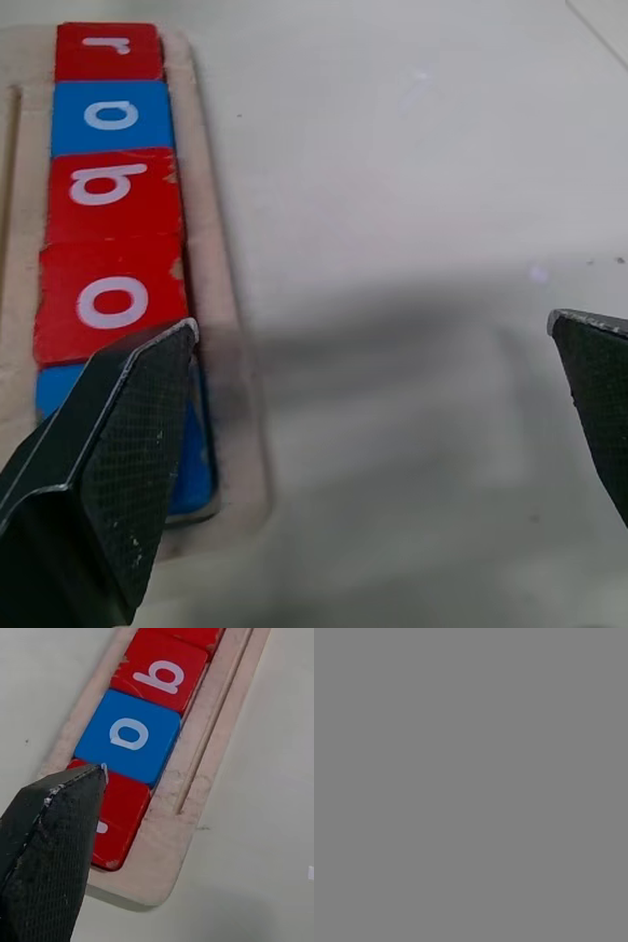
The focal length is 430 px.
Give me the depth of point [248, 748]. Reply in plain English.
About 164 millimetres.
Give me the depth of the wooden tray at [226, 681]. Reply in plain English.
About 171 millimetres.
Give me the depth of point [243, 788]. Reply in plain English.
About 159 millimetres.
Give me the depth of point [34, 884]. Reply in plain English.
About 71 millimetres.
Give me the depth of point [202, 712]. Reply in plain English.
About 166 millimetres.
